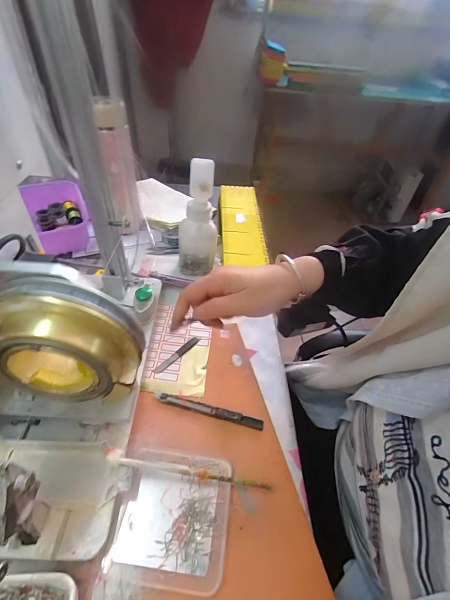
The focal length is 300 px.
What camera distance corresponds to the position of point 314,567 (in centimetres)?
27.2

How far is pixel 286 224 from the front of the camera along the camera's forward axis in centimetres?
234.3

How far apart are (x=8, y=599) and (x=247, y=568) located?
18.9 cm

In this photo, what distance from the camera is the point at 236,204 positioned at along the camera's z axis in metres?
0.668

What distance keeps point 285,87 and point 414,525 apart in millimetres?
1625

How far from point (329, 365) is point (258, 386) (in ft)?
0.316

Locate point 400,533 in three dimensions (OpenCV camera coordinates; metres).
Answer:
(0.123, 0.164, 0.213)

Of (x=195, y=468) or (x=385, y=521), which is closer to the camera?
(x=385, y=521)

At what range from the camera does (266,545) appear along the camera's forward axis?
0.922 feet

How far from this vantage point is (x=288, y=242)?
2.485 meters

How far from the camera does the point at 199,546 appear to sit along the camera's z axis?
0.275 metres

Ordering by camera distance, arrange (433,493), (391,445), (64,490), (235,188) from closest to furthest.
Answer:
1. (433,493)
2. (391,445)
3. (64,490)
4. (235,188)

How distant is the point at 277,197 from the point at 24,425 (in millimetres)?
2021

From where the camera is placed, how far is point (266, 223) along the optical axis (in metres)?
2.324

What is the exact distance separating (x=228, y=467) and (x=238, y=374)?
116 mm

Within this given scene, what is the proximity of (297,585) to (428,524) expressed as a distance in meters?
0.135

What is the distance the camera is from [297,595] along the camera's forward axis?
0.256 metres

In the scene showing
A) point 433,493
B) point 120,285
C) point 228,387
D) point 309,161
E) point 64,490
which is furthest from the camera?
point 309,161

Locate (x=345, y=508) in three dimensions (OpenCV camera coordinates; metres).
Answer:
(0.132, 0.228, 0.332)

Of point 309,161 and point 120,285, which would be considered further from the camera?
point 309,161

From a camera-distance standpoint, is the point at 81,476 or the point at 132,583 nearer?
the point at 132,583

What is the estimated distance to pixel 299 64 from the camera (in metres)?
1.384

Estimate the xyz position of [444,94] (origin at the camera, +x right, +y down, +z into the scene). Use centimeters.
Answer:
(107.2, -100.1, 148.1)
